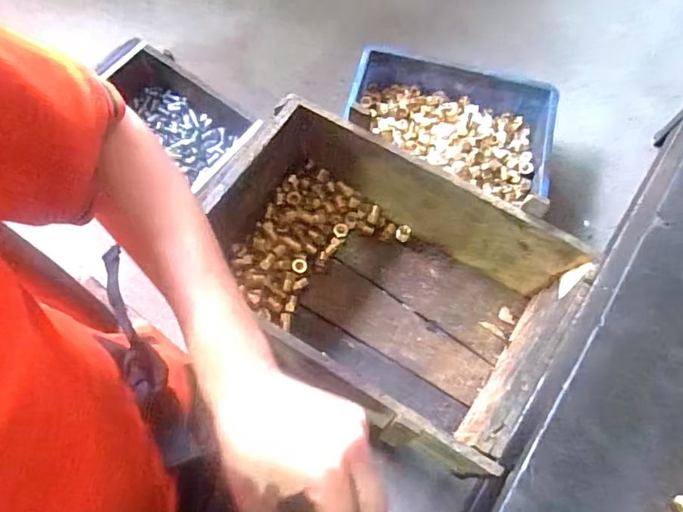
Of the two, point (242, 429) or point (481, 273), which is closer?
point (242, 429)

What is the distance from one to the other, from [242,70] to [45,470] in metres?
1.15

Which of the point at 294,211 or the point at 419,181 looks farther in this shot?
the point at 294,211

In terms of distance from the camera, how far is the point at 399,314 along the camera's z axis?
617mm

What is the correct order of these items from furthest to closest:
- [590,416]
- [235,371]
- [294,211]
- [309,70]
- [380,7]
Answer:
[380,7] → [309,70] → [294,211] → [590,416] → [235,371]

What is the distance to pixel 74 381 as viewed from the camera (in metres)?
0.32

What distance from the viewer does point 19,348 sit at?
0.25 m

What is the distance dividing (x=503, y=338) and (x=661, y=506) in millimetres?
262

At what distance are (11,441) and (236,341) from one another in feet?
0.41

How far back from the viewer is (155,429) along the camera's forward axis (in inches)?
17.21

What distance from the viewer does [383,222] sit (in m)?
0.64

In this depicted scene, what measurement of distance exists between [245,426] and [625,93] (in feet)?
4.39

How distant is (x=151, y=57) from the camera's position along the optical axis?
1050 millimetres

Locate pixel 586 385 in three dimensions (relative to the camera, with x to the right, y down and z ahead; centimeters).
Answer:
(18.1, 9.6, 39.1)

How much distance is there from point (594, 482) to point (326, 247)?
36.8 cm

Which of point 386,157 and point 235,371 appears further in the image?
point 386,157

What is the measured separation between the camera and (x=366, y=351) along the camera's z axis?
595mm

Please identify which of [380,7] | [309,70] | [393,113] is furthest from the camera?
[380,7]

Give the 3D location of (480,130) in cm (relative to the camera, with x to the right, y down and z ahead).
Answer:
(28.6, -25.9, 108.4)

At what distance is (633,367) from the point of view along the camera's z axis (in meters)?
0.40

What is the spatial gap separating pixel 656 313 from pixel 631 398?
73 mm

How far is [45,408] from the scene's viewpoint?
0.878 feet

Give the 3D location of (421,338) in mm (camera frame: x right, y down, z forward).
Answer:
(92, 96, 608)
